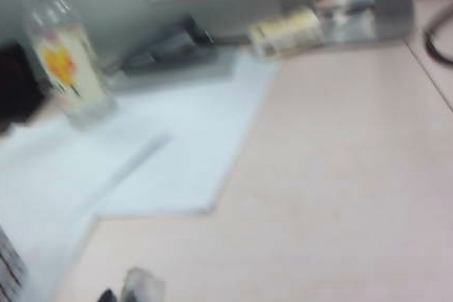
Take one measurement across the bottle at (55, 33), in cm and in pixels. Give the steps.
Real span ~ 5.9 cm
Endpoints: (32, 43), (81, 23)
Span in pixels = sqrt((81 - 32)**2 + (43 - 23)**2) = 53 px
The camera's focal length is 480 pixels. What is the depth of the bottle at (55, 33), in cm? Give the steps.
Distance = focal length * real span / span in pixels = 480 * 5.9 / 53 = 53.4 cm
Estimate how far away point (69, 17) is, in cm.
54.0
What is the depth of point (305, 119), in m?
0.447
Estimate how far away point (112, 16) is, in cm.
68.9
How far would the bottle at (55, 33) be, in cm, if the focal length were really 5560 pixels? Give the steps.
Distance = focal length * real span / span in pixels = 5560 * 5.9 / 53 = 618.9 cm
